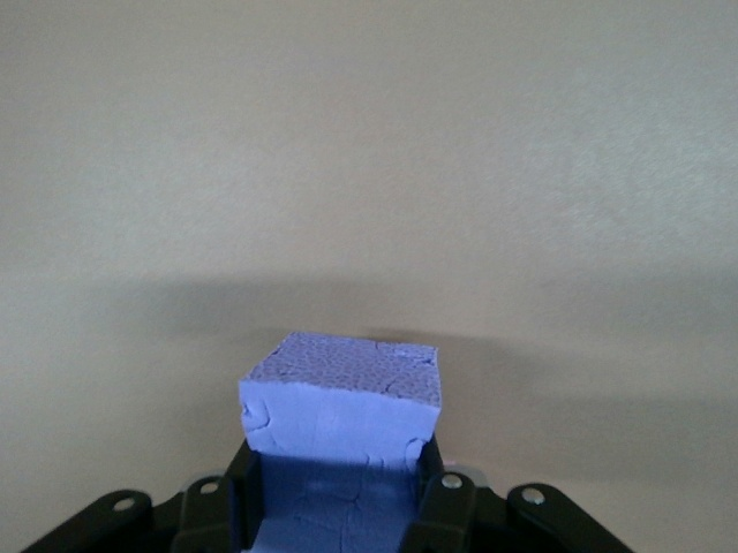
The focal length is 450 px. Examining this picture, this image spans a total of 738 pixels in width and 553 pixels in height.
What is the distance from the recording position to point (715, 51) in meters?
0.199

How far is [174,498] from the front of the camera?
11.7cm

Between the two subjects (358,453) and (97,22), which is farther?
(97,22)

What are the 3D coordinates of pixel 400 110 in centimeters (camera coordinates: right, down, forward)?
(1.4, -8.4, 22.2)

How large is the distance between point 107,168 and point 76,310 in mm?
85

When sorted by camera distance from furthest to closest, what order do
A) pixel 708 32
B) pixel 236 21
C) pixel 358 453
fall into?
pixel 236 21
pixel 708 32
pixel 358 453

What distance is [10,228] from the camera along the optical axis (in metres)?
0.260

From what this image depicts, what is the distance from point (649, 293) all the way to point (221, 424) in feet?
0.763

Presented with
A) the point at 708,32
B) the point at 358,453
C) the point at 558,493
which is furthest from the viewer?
the point at 708,32

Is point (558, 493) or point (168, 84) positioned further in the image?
point (168, 84)

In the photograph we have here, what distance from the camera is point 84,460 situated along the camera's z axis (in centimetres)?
26.6

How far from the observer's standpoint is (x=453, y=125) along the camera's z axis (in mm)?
218

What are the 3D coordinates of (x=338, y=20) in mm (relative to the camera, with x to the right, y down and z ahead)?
(-17, -130, 222)

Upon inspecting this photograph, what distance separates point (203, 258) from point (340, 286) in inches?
3.07

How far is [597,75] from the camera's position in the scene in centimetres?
20.7

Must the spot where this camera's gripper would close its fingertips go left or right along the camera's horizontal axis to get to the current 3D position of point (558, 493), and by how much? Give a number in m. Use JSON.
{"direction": "right", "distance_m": 0.057}

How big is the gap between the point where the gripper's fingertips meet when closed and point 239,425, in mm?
108

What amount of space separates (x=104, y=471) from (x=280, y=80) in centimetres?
24.8

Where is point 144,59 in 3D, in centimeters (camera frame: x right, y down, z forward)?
(-12.3, -11.9, 23.9)

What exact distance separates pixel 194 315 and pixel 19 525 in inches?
7.19

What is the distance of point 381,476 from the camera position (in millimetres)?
132

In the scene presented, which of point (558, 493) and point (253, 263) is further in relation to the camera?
point (253, 263)

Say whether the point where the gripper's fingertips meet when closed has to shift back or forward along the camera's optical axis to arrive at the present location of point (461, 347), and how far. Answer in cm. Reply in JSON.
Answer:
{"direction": "forward", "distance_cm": 6.2}

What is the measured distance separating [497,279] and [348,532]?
0.135 meters

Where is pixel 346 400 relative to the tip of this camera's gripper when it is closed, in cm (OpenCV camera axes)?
(0.4, -2.4, -3.5)

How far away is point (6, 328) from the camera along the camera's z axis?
26.6 cm

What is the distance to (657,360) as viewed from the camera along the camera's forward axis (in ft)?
0.697
